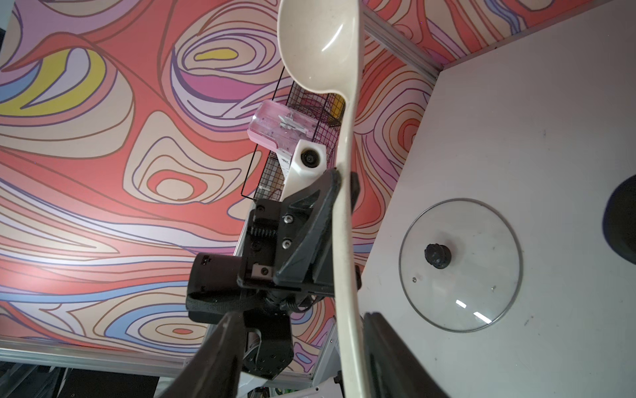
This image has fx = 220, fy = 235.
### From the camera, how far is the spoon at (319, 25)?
18.3 cm

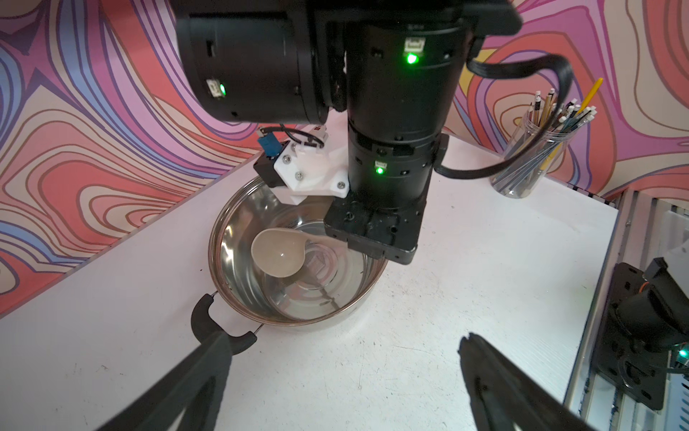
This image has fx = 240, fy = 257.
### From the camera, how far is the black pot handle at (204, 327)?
26.4 cm

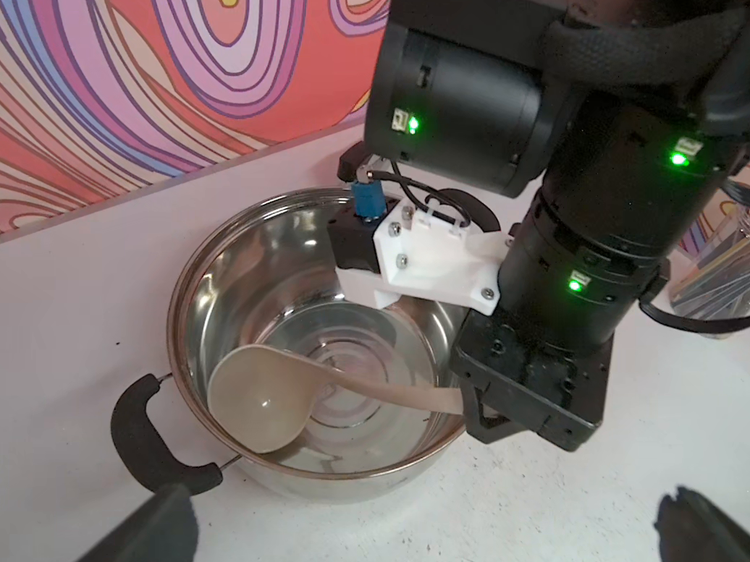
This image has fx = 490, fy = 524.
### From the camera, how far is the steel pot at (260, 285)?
45.0 cm

